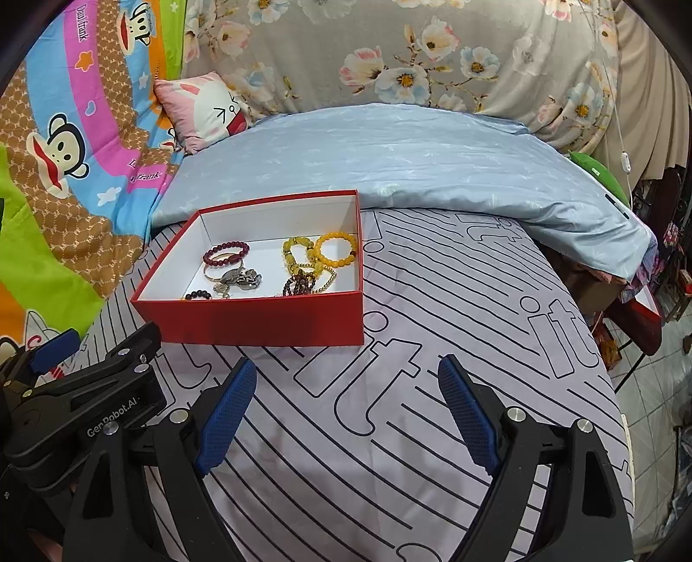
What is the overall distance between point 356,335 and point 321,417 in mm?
74

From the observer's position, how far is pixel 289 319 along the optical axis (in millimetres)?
208

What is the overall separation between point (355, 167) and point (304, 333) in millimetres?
357

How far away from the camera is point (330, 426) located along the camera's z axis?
0.186 m

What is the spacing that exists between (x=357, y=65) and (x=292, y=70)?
0.849 ft

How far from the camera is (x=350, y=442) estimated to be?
176mm

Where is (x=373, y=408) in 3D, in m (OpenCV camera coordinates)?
(0.020, 0.091, 0.194)

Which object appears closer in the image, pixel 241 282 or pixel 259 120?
pixel 241 282

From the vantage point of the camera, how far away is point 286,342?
9.18 inches

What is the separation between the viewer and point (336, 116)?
852mm

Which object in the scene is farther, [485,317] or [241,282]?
[241,282]

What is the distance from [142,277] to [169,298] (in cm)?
13.5

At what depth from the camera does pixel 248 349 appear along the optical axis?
23.8cm

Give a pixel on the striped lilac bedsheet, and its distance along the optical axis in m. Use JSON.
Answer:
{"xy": [433, 346], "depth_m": 0.228}

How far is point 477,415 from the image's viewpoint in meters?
0.074

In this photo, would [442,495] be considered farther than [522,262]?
No

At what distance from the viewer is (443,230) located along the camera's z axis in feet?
1.161

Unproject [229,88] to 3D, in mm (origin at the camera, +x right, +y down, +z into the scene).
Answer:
(-514, -882, 834)
